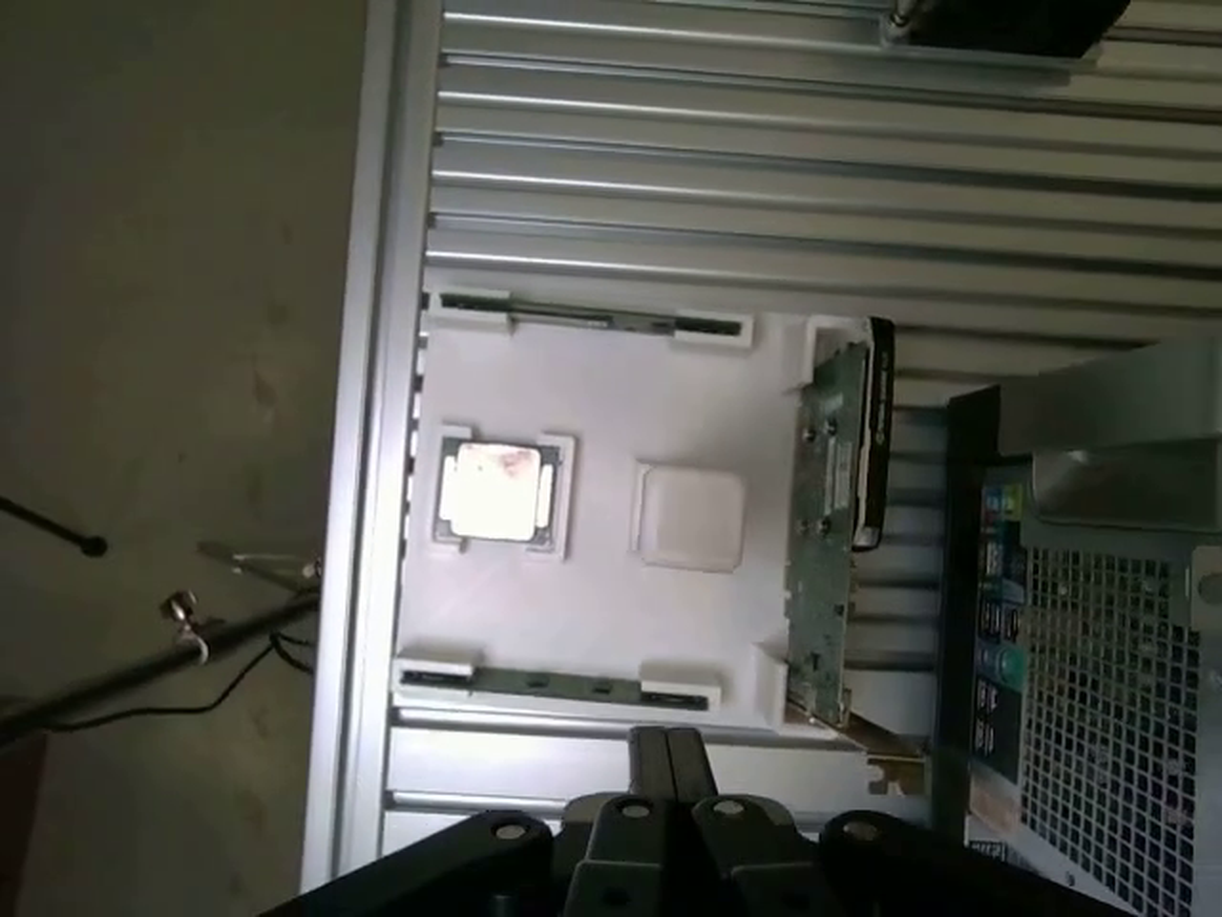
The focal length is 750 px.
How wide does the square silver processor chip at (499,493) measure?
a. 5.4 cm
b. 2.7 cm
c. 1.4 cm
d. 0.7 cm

a

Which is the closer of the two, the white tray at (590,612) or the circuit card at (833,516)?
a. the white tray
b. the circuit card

b

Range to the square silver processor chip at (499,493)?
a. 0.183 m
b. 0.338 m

b

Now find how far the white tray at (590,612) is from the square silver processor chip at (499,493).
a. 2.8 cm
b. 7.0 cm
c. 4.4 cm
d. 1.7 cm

b

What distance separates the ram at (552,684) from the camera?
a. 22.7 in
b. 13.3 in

b

